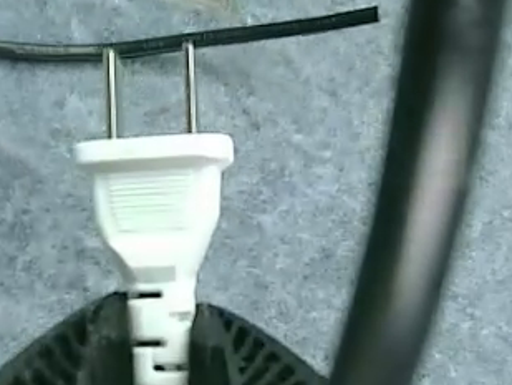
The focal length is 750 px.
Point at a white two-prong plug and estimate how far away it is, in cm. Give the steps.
Pixel: (158, 185)
Endpoints: (101, 231), (219, 199)
Size in the image = √((219 - 101)² + (231 - 199)²) = 122 px
True size ≈ 2.0 cm
Depth = focal length · true size / size in the image = 750 · 2.0 / 122 = 12.3 cm
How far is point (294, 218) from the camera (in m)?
0.248
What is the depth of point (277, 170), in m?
0.249
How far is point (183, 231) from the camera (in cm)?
12.2
